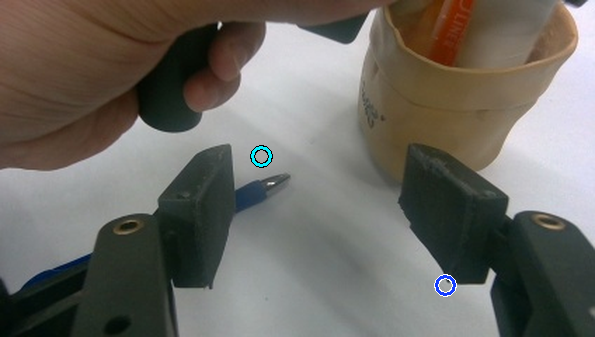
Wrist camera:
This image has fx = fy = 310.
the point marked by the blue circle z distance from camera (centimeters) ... 13.4
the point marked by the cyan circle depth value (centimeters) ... 18.3
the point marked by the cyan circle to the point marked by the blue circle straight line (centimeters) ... 11.6
